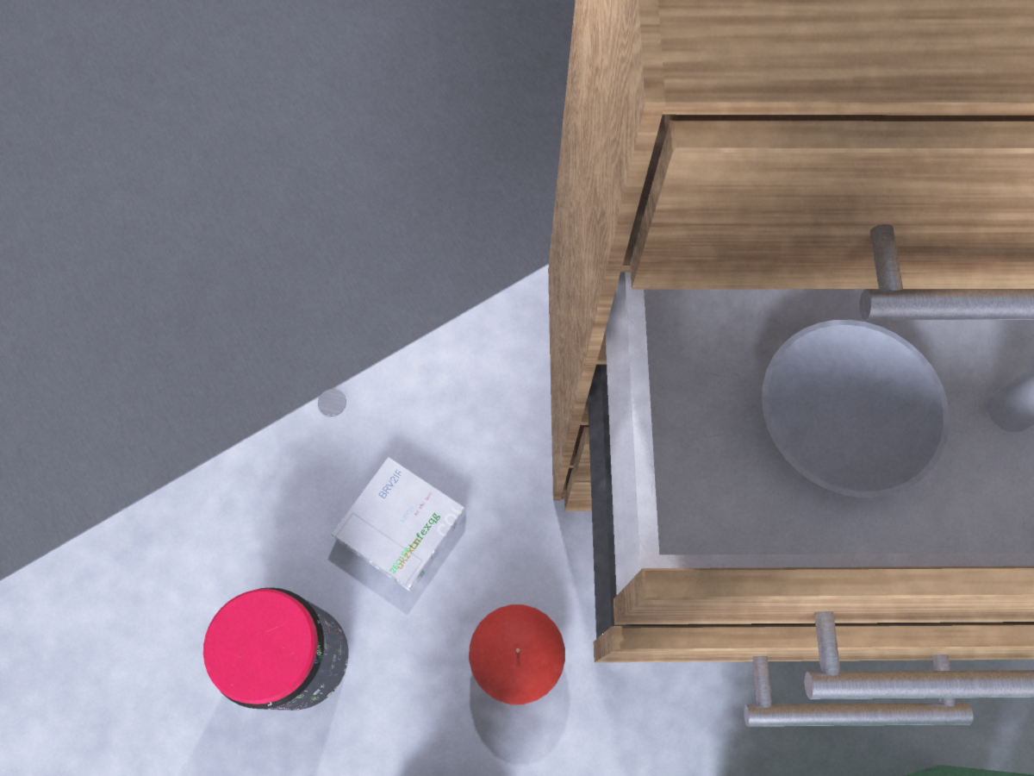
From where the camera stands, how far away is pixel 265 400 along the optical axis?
5.128ft

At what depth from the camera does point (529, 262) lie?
65.23 inches

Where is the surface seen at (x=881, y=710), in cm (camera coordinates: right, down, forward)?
(19.2, 17.0, 48.8)

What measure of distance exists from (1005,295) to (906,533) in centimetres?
17.5

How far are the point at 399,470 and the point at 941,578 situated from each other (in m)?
0.507

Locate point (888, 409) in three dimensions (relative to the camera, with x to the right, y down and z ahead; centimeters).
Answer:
(19.2, 1.1, 47.9)

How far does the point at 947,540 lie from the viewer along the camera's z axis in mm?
462

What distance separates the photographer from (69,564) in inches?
30.98

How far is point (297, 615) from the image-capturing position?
64.3 centimetres

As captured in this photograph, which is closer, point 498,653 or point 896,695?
point 896,695

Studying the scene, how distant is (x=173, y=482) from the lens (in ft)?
2.663

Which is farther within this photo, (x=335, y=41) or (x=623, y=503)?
(x=335, y=41)

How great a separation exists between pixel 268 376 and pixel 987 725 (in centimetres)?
118.9

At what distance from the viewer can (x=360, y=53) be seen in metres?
1.803

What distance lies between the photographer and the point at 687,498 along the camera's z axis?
1.532ft

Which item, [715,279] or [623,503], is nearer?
[715,279]

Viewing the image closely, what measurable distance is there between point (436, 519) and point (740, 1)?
1.801 ft
